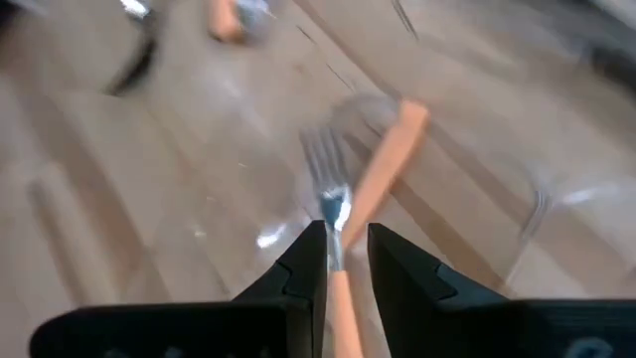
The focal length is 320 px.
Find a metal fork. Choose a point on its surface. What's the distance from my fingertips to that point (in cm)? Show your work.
Where the fingertips would meet: at (355, 233), depth ≈ 10.9 cm
Metal fork: at (319, 139), depth ≈ 23.2 cm
Ahead = object depth − fingertip depth = 23.2 − 10.9 = 12.3 cm
Right of the fingertips ≈ -1.4 cm
Down from the fingertips ≈ -4.6 cm
Total distance = √(ahead² + right² + down²) = √(12.3² + (-1.4)² + (-4.6)²) = 13.2 cm
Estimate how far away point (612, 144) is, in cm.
17.9
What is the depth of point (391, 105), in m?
0.22
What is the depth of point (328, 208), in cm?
22.2
